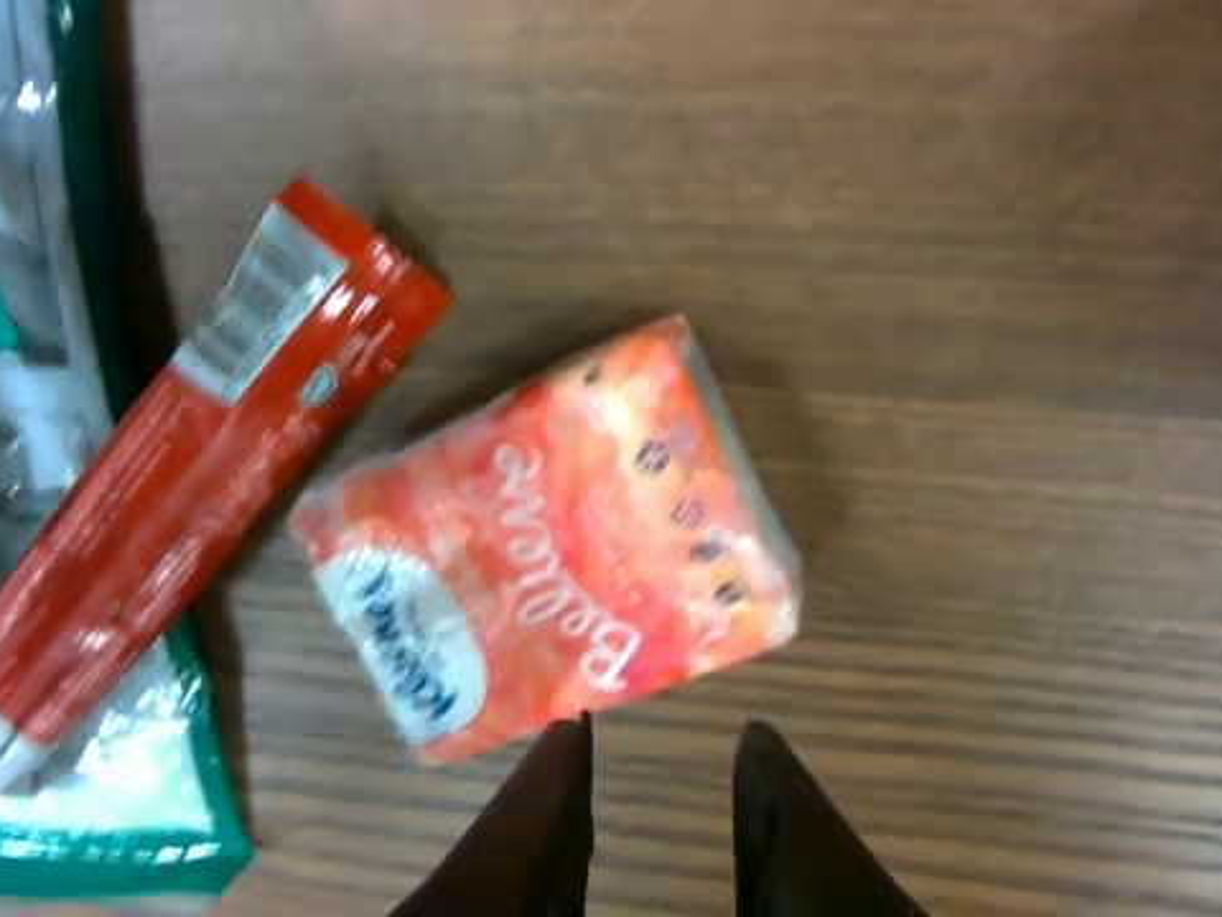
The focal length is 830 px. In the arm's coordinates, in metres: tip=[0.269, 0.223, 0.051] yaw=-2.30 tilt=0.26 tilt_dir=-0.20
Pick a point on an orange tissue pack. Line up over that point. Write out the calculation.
Orange tissue pack: pixel (556, 538)
Spot straight below the gripper: (688, 648)
Gap right in the picture ≈ -0.020 m
Gap up in the picture ≈ 0.017 m
Picture right, in the arm's axes = (cos(yaw), sin(yaw)) = (cos(-2.30), sin(-2.30)) = (-0.666, -0.746)
Picture up, in the arm's axes = (-sin(yaw), cos(yaw)) = (0.746, -0.666)
Move = gap right × picture right + gap up × picture up = -0.020 × (-0.666, -0.746) + 0.017 × (0.746, -0.666) = (0.026, 0.004) m
Goal = tip + move = (0.269, 0.223) + (0.026, 0.004) = (0.295, 0.227) m
Length of the move = √(0.026² + 0.004²) = 0.026 m
Lined up before moving (within 0.02 m)? 0.026 ≥ 0.02, so no
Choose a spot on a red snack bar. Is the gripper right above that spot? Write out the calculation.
Red snack bar: pixel (189, 485)
Spot straight below the gripper: (688, 648)
Gap right in the picture ≈ -0.093 m
Gap up in the picture ≈ 0.019 m
Picture right, in the arm's axes = (cos(yaw), sin(yaw)) = (cos(-2.30), sin(-2.30)) = (-0.666, -0.746)
Picture up, in the arm's axes = (-sin(yaw), cos(yaw)) = (0.746, -0.666)
Move = gap right × picture right + gap up × picture up = -0.093 × (-0.666, -0.746) + 0.019 × (0.746, -0.666) = (0.076, 0.057) m
Goal = tip + move = (0.269, 0.223) + (0.076, 0.057) = (0.345, 0.280) m
Length of the move = √(0.076² + 0.057²) = 0.095 m
Lined up (within 0.02 m)? 0.095 ≥ 0.02, so no
